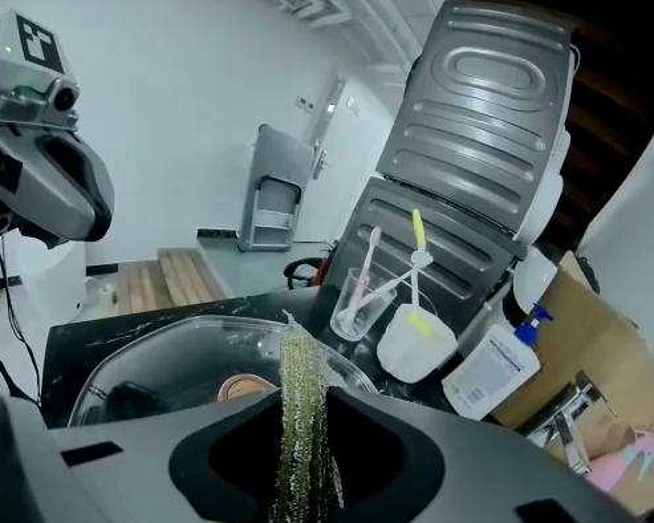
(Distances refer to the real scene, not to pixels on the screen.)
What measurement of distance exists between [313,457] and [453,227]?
610mm

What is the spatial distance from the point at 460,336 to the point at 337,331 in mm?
438

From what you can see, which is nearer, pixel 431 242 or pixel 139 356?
pixel 139 356

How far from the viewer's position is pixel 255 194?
1643mm

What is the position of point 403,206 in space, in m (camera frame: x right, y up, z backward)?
(0.239, 0.174, -0.606)

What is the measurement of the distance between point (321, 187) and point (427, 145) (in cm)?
197.2

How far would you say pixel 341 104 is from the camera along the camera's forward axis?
200.4 cm

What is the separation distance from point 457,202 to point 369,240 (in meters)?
0.299

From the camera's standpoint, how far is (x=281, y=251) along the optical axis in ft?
6.979

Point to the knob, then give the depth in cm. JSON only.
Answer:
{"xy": [242, 386], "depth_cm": 10.7}

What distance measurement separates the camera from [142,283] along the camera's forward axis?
1098mm

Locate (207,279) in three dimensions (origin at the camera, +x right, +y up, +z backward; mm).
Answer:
(-870, -115, -1314)

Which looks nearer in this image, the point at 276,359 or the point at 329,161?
the point at 276,359

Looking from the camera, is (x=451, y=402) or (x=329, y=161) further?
(x=329, y=161)

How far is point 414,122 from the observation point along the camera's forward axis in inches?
22.11

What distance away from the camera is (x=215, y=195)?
1611 mm

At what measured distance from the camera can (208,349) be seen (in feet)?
0.601

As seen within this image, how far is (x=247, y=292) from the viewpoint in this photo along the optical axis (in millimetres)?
1305
